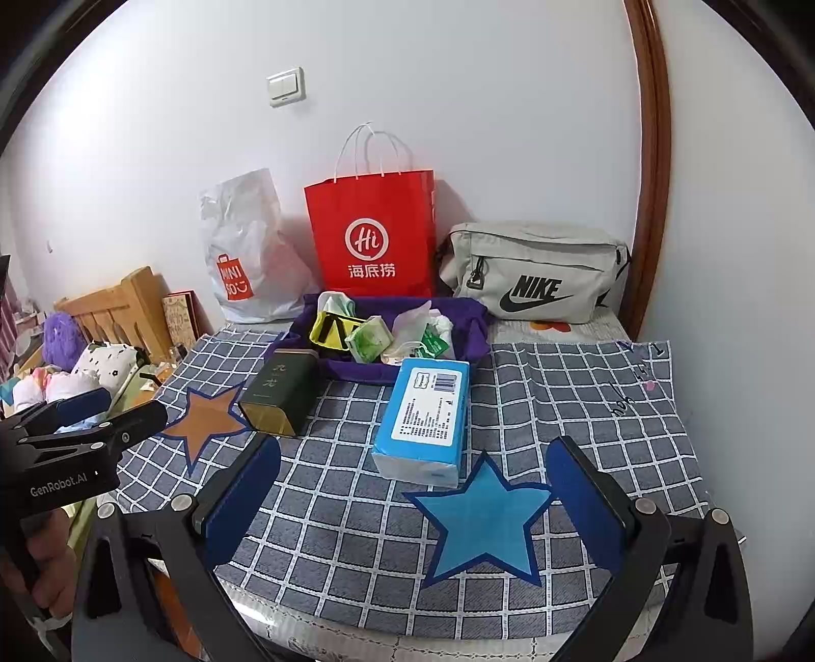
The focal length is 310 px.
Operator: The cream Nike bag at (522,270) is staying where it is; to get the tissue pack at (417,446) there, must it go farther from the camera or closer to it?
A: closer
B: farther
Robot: B
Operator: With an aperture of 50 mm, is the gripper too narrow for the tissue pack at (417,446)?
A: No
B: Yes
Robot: B
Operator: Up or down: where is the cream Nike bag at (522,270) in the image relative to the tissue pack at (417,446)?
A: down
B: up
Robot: B
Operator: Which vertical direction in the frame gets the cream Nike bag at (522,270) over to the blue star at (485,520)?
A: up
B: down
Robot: B
